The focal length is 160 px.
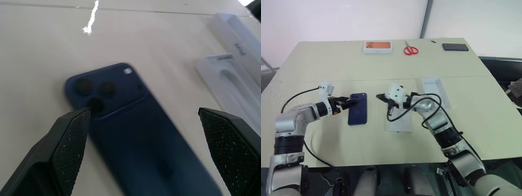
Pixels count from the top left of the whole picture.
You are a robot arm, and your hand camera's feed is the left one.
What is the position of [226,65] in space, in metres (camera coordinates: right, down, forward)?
(0.169, -0.058, 0.282)

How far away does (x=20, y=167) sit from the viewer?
5.4 cm

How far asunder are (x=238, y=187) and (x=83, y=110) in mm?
84

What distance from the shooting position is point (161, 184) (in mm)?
119

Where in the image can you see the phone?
(138, 135)

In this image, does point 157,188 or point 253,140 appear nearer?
point 253,140

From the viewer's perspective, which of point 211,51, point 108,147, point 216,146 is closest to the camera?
point 216,146

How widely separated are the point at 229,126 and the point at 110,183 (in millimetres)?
86

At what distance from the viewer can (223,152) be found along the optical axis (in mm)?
76

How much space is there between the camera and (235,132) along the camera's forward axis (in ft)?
0.220

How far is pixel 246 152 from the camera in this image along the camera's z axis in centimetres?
6.0

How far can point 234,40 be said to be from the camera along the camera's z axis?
13.23 inches

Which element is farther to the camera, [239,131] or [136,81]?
[136,81]

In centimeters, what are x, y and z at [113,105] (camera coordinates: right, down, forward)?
(-1.5, 0.6, 13.5)

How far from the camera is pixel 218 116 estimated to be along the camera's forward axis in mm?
80

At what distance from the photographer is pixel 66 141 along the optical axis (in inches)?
2.60

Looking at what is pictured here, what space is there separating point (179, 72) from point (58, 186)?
0.198 metres
